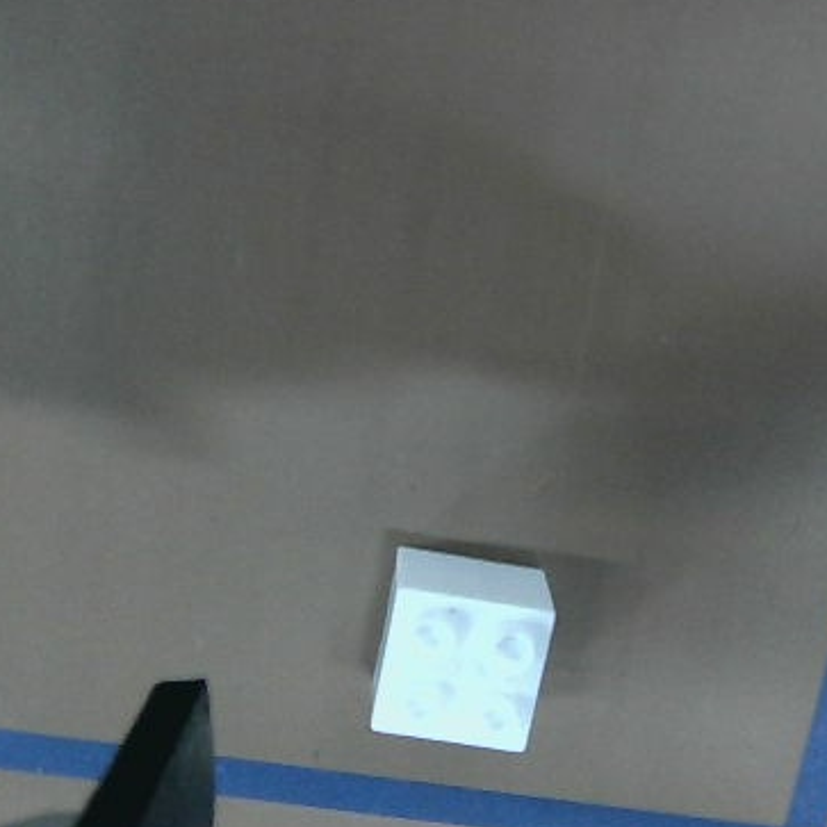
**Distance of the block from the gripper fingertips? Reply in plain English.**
Looks like 4.8 centimeters.

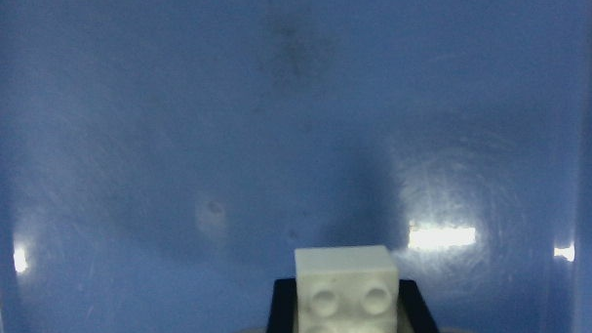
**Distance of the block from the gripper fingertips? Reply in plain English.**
Looks like 2.4 centimeters.

